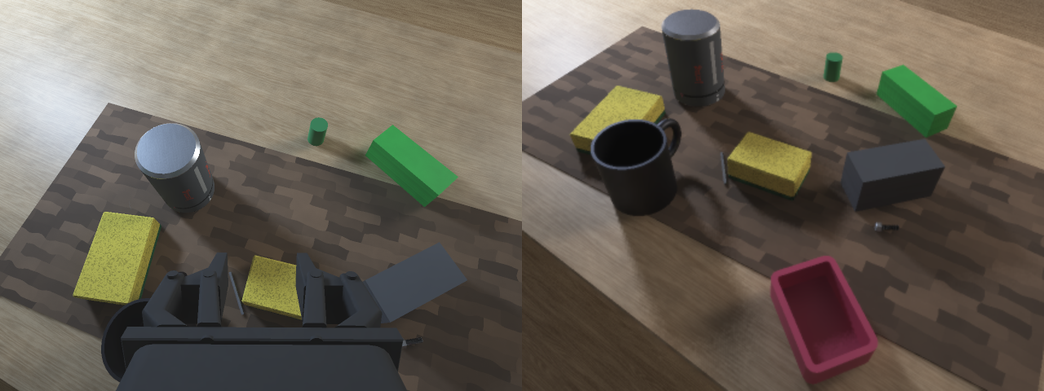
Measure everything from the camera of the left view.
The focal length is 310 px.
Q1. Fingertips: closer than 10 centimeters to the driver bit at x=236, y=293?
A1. no

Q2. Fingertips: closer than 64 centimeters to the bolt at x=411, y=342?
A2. yes

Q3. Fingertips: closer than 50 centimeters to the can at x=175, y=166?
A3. yes

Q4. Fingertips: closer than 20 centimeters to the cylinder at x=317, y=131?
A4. no

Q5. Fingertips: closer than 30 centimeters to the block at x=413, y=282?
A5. yes

